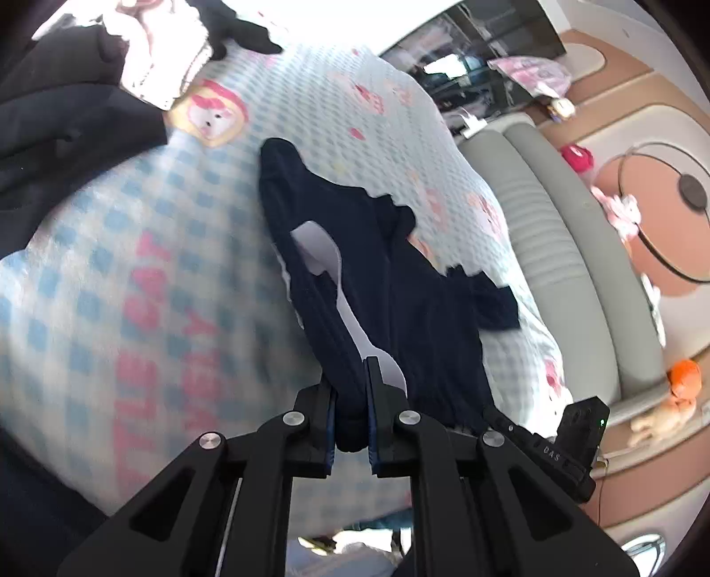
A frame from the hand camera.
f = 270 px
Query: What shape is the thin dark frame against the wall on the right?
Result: It is a rounded hoop.
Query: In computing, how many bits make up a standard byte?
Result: Eight bits
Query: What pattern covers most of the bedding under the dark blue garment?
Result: Blue and white checks
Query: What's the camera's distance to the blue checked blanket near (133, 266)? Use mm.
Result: 122 millimeters
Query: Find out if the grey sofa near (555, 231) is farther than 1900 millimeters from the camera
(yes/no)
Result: no
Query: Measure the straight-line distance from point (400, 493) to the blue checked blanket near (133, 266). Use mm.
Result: 295 millimeters
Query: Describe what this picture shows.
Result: A black gripper holds part of a dark navy garment above a bed with cartoon-printed bedding, with other clothes nearby and a padded grey seat or headboard and soft toys off to the right.
